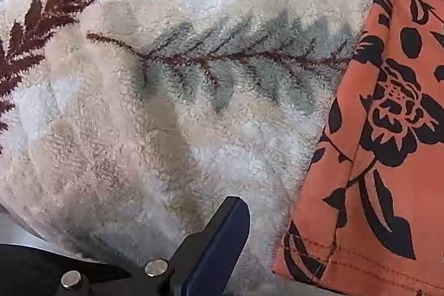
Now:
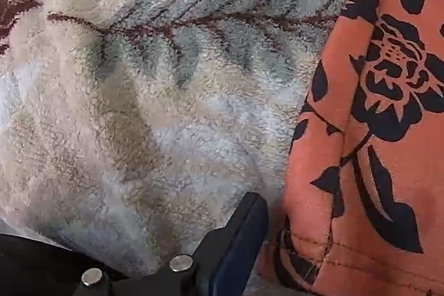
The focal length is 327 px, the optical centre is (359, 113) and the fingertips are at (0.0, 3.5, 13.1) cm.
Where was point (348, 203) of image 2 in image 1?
[352, 216]
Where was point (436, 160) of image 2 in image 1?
[428, 183]
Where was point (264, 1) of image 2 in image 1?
[287, 42]
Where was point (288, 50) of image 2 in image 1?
[309, 87]
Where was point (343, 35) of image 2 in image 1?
[354, 77]
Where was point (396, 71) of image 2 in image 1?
[397, 109]
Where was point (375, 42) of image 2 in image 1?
[380, 84]
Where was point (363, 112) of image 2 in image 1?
[370, 142]
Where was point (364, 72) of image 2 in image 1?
[371, 109]
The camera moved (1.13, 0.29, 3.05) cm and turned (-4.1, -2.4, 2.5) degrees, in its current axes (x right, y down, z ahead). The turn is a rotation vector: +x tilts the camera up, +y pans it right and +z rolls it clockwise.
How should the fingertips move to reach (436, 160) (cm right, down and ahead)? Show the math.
Same point in image 1: (428, 183)
Lens distortion: small
Corrected for the turn = (428, 183) rotated by (4.1, 2.4, -2.5) degrees = (444, 156)
Disparity in x = 444 - 436 = 8 px, too small to triangulate
Depth by eye ≈ 14.2 cm
Right of the camera = (x - centre x) · depth / focal length = (436 - 359) · 14.2 / 327 = 3.3 cm
Down from the camera = (y - centre y) · depth / focal length = (160 - 113) · 14.2 / 327 = 2.0 cm
Offset = (right, down, depth) - fingertips = (3.3, 2.0, 14.2) - (0.0, 3.5, 13.1) = (3.3, -1.5, 1.1) cm
If I closed now, would that point be between the fingertips? maybe
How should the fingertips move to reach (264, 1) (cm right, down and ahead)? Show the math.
Same point in image 1: (287, 42)
Lens distortion: too large to triangulate
Depth by eye ≈ 14.9 cm
Right of the camera ≈ -4.7 cm
Down from the camera ≈ -5.5 cm
Offset = (right, down, depth) - fingertips = (-4.7, -5.5, 14.9) - (0.0, 3.5, 13.1) = (-4.7, -9.0, 1.8) cm
If I closed now, would that point be between the fingertips? no
